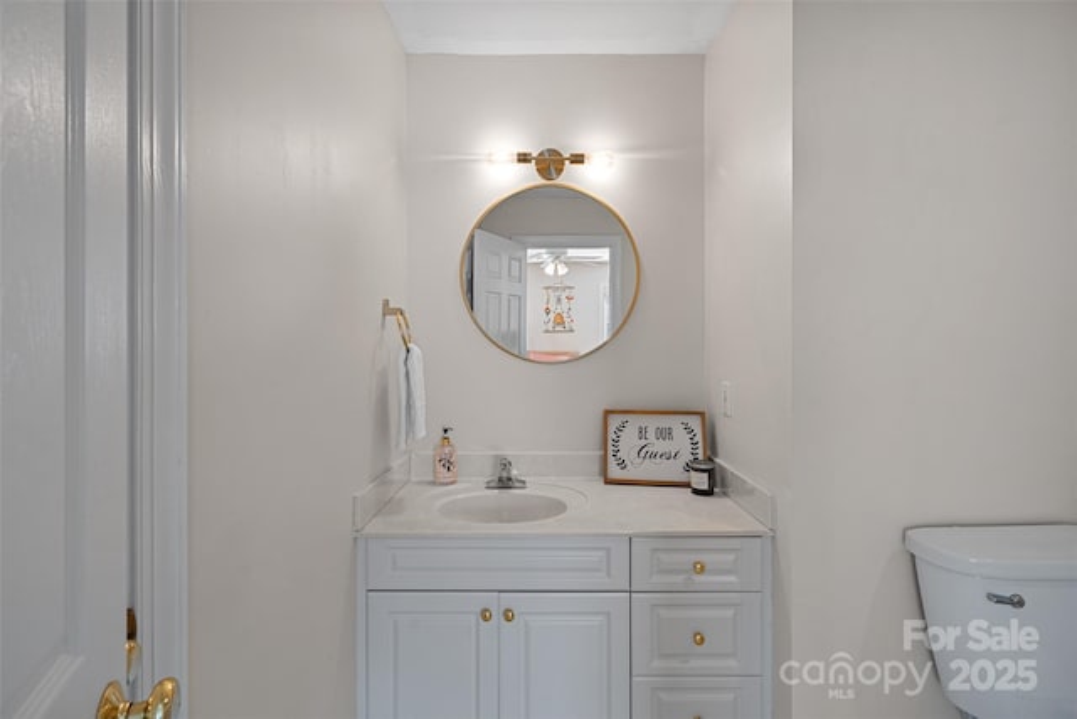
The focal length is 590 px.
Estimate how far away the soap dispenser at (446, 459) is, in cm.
214.5
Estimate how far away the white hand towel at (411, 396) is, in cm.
193.1
